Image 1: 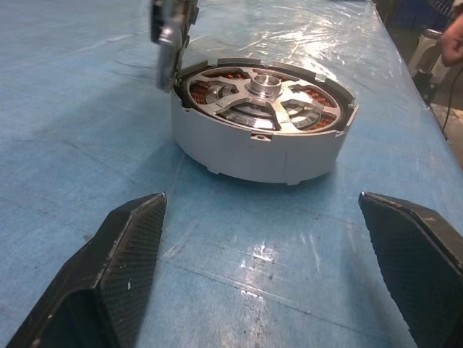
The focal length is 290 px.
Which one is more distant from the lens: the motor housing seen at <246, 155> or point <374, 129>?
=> Point <374, 129>, I'd say.
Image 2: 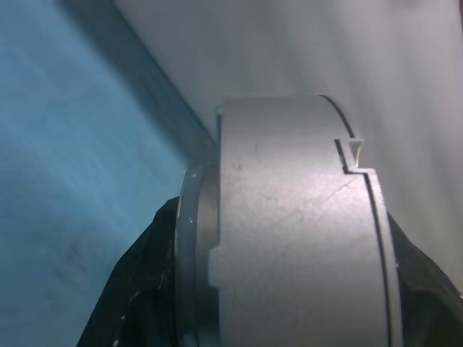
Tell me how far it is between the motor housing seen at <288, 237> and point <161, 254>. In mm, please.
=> That's roughly 29 mm.
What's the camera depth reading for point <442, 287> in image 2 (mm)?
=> It's about 61 mm away.
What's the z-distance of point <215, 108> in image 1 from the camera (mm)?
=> Roughly 122 mm.
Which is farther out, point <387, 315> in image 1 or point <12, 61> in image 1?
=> Point <12, 61> in image 1 is further.
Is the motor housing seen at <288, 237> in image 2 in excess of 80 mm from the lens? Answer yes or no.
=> No.
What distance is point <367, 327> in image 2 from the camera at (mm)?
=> That's 59 mm.
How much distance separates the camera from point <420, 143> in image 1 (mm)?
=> Point <420, 143> in image 1 sits about 182 mm away.
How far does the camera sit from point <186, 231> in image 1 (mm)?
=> It's 108 mm away.
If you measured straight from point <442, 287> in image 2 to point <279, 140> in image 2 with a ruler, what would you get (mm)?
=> I get 47 mm.
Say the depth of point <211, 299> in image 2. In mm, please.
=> That's 65 mm.
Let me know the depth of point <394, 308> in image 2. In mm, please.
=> Around 58 mm.
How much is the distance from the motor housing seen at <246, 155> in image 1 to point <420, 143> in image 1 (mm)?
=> It comes to 135 mm.
